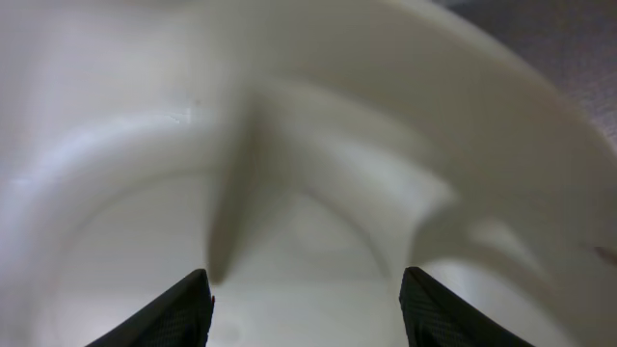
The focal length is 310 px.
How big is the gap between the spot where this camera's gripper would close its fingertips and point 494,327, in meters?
0.051

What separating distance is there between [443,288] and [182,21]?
4.35 inches

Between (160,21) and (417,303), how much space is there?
0.116 m

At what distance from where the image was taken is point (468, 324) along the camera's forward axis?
61 millimetres

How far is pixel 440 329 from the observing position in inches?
2.77

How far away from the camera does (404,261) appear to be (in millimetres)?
120

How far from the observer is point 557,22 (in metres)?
0.103

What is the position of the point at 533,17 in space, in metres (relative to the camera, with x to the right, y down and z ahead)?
(0.074, -0.052, 0.102)

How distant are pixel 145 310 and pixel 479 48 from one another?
119 mm

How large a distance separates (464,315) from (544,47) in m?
0.096

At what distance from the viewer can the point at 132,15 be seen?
0.333 ft

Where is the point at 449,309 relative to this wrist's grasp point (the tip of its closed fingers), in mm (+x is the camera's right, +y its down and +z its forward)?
(31, -5, -28)

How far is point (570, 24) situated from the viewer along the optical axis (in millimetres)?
103

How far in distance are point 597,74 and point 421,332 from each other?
0.106m

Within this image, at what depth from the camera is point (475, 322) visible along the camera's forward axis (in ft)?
0.202

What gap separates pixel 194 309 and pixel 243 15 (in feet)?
0.291

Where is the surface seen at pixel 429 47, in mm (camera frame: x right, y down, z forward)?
(39, -41, 100)

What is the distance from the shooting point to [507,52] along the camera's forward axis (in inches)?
4.01

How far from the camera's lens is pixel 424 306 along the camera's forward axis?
3.08 inches

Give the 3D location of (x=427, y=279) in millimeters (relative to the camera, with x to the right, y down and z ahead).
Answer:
(31, 28, 82)
